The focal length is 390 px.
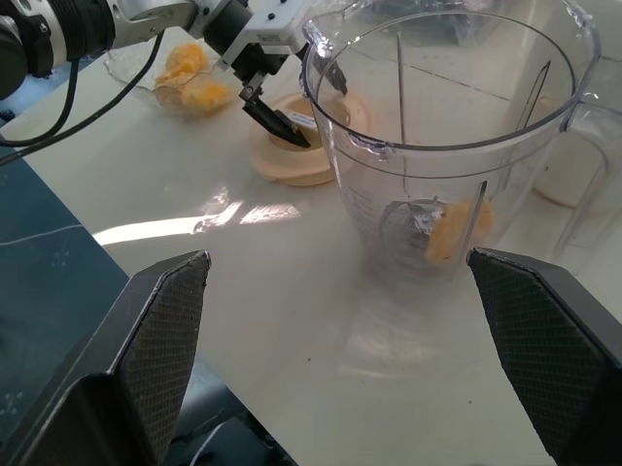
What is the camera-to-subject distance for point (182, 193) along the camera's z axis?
0.403 meters

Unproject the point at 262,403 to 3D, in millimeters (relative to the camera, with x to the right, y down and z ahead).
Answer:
(-32, 126, 280)

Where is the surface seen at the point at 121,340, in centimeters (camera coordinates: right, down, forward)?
(-2.9, 1.7, 5.9)

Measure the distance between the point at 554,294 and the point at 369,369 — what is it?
0.225 metres

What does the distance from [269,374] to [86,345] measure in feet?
0.812

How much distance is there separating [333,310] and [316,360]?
4.1 cm

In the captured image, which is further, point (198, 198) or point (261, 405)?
point (198, 198)

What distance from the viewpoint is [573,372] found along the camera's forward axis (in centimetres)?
6.2

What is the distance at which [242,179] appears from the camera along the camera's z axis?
0.395 metres

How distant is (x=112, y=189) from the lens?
1.411ft

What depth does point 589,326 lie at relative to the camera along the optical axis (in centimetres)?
6.1

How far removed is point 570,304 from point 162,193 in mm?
402

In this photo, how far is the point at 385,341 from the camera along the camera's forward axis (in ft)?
0.929

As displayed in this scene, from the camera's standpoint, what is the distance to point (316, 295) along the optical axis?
1.027 feet

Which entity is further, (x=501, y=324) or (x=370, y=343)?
(x=370, y=343)

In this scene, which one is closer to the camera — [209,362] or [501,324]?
[501,324]

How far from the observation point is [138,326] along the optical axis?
0.062 m

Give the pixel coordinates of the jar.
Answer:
(447, 137)
